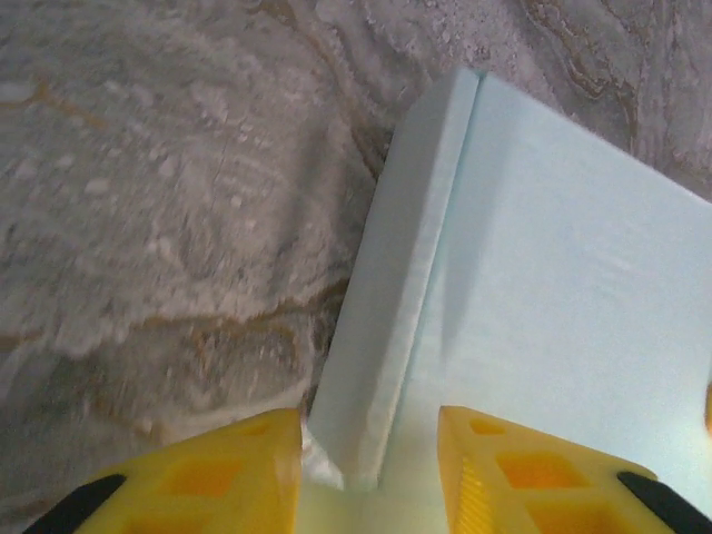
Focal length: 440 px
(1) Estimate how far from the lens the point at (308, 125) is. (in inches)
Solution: 5.0 in
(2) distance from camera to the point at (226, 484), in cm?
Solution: 7.2 cm
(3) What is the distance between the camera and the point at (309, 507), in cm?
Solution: 12.3 cm
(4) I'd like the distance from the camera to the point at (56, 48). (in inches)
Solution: 3.6 in
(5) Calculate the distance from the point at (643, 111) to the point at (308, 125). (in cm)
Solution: 21.9 cm
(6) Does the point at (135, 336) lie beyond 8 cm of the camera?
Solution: Yep
